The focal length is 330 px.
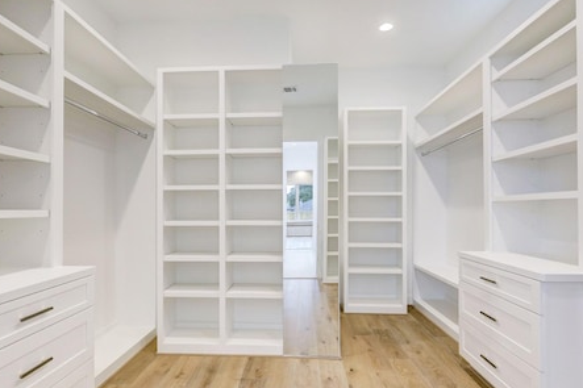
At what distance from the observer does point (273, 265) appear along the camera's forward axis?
2942 millimetres

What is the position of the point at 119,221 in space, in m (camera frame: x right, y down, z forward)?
(-1.57, 0.26, 2.91)

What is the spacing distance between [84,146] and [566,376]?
3286 millimetres

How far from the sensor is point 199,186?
2630mm

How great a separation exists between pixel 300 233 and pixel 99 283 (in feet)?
5.64

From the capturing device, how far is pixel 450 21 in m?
3.19

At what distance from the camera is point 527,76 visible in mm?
2409

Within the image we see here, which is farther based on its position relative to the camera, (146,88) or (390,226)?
(390,226)

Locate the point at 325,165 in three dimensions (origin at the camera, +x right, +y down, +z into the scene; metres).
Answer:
(0.29, -0.25, 2.96)

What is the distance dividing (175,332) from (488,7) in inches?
153

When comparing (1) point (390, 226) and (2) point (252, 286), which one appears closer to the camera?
(2) point (252, 286)

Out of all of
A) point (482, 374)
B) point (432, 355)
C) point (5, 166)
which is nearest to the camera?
point (5, 166)

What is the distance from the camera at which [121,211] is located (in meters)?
2.92

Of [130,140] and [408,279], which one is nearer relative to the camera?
[130,140]

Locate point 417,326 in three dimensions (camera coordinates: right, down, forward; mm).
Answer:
(1219, 1305, 3259)

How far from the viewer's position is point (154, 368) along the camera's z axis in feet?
7.62

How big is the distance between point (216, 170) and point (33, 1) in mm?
1602

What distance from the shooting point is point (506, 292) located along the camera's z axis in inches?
75.8

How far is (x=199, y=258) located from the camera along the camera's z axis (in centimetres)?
261

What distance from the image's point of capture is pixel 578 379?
1.62m

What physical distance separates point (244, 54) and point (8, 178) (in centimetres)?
211

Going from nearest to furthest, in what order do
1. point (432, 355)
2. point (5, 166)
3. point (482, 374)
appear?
point (5, 166) < point (482, 374) < point (432, 355)

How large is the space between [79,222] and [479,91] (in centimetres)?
364
